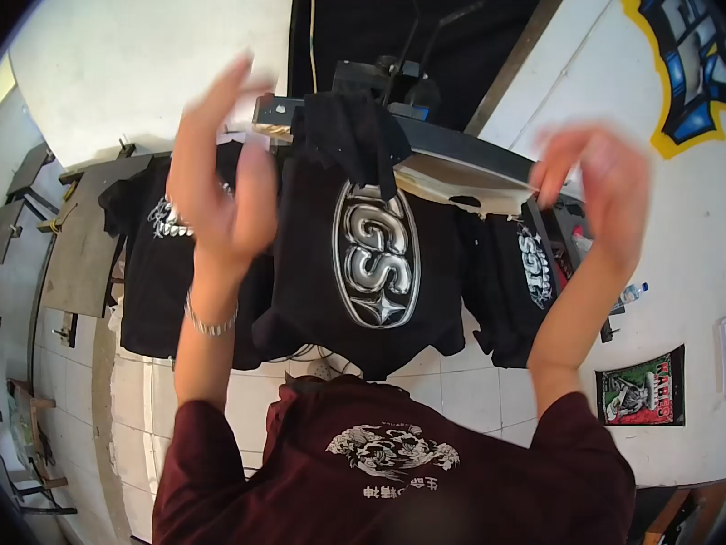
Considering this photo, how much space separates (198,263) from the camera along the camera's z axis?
0.668 ft

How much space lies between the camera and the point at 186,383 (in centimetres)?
25.8

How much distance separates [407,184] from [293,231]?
0.35 metres

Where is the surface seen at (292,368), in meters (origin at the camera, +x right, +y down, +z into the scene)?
(-0.342, 0.460, 1.267)

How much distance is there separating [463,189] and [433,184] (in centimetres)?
4.5

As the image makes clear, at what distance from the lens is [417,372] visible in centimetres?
136.7

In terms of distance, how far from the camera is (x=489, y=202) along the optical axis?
1.005 ft

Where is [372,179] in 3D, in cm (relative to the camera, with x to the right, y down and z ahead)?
(0.9, -8.7, 25.3)

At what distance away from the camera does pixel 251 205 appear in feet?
0.44

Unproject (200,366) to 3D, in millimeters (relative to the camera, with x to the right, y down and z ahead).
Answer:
(-177, 101, 253)

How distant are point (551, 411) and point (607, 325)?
3.031ft

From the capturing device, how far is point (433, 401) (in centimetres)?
131.8

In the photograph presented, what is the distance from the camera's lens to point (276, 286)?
1.799ft

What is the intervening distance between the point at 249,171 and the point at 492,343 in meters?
0.77

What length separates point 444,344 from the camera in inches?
25.80

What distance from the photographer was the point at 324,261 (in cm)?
56.7
